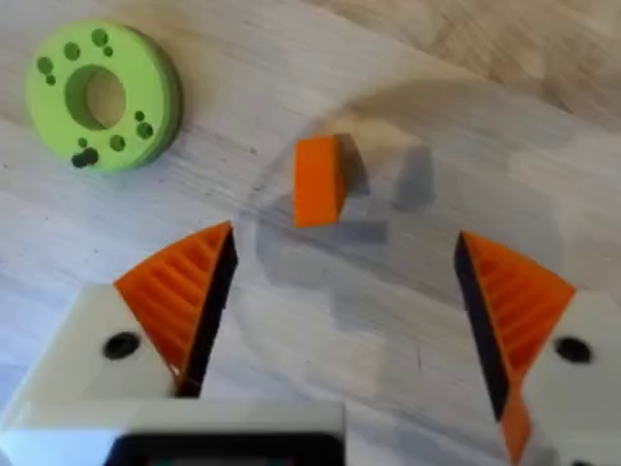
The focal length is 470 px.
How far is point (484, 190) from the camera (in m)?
0.29
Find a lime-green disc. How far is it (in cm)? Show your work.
Position in the image: (95, 45)
Opposite edges: (26, 96), (181, 96)
Size in pixels = 181 − 26 = 155 px
Physical size ≈ 9.2 cm
Depth = focal length × physical size ÷ size in pixels = 470 × 9.2 ÷ 155 = 27.9 cm
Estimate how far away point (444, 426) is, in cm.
32.9
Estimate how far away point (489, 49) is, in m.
0.28
